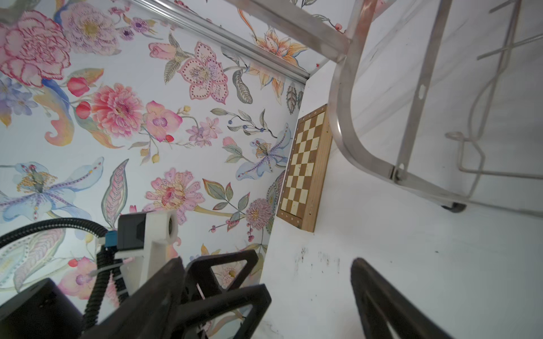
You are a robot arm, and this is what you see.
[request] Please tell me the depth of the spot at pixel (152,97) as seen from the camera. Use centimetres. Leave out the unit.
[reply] 52.3
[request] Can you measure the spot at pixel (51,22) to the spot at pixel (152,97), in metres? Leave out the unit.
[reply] 0.266
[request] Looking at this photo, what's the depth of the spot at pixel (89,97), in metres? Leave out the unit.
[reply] 0.477
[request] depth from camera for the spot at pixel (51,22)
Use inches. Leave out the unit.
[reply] 18.1
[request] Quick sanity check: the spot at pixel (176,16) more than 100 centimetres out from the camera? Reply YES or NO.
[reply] NO.
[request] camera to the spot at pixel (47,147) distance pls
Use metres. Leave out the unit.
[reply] 0.446
